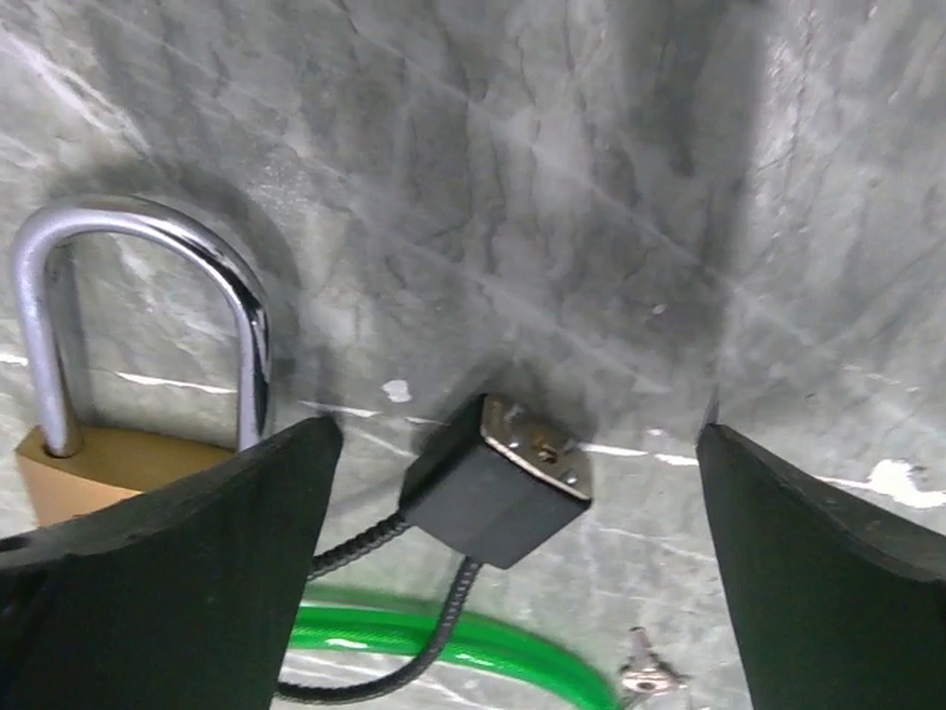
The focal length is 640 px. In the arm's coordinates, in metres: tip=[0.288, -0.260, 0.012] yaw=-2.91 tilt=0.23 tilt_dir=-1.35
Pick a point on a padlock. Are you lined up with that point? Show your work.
Padlock: pixel (86, 465)
Where the gripper would land: (517, 434)
Offset right in the picture: about -0.097 m
Offset up in the picture: about -0.002 m
Picture right, in the arm's axes = (cos(yaw), sin(yaw)) = (cos(-2.91), sin(-2.91)) = (-0.973, -0.230)
Picture up, in the arm's axes = (-sin(yaw), cos(yaw)) = (0.230, -0.973)
Move = offset right * picture right + offset up * picture up = -0.097 * (-0.973, -0.230) + (-0.002) * (0.230, -0.973) = (0.094, 0.024) m
Target = tip + move = (0.288, -0.260) + (0.094, 0.024) = (0.382, -0.236) m
Distance to move = sqrt(0.094^2 + 0.024^2) = 0.097 m
Lined up (within 0.02 m)? 0.097 >= 0.02, so no
